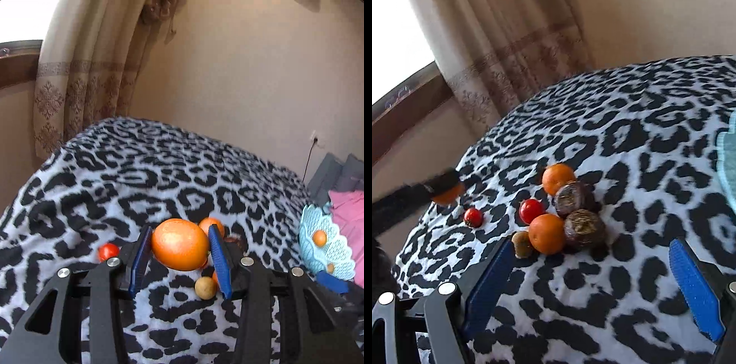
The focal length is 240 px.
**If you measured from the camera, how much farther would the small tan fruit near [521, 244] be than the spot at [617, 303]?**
7.0 centimeters

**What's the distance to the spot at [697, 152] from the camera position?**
22.5 centimeters

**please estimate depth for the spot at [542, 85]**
107.0 centimeters

